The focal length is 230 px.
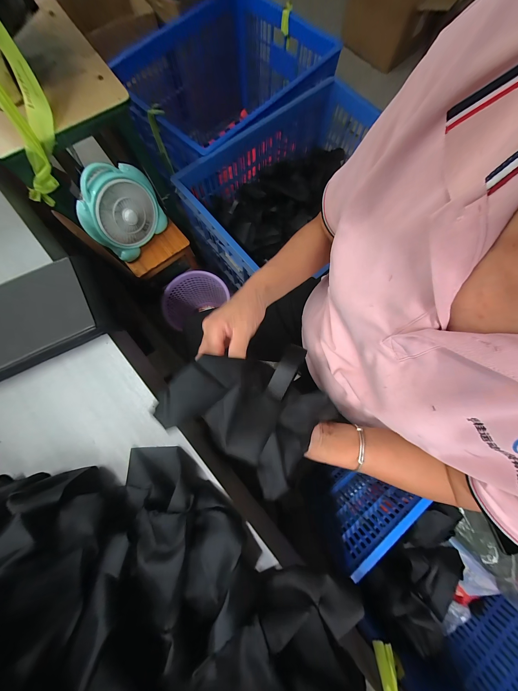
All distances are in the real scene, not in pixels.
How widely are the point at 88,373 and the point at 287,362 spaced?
366mm

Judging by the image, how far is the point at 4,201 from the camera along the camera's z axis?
488 millimetres

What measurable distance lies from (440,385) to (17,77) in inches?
37.44

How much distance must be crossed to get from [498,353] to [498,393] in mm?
38

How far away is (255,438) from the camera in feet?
0.896

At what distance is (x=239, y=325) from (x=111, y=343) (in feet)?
0.947

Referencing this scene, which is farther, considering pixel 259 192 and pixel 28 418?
pixel 259 192

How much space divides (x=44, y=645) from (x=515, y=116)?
1.955ft

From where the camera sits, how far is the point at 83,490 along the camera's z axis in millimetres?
327

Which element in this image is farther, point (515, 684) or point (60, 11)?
point (60, 11)

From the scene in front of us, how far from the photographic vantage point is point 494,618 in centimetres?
56.9

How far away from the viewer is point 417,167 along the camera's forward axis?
0.182m

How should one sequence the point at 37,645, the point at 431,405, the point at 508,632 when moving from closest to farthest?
the point at 431,405 < the point at 37,645 < the point at 508,632

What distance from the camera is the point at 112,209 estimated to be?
67.5 cm

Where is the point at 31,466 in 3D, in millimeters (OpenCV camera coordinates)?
(-379, 202, 383)

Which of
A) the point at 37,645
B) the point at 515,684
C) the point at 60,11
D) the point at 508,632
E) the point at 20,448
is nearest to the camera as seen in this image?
the point at 37,645

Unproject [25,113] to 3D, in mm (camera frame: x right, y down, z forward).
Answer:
(-530, -526, 522)

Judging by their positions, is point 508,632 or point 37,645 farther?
point 508,632

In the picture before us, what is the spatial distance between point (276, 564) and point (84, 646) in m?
0.243

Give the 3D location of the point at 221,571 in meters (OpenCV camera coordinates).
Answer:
(-0.050, 0.306, 0.311)

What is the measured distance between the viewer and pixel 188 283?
995 millimetres

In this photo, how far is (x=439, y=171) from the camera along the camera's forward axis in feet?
0.556

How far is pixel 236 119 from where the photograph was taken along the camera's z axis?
1450 millimetres
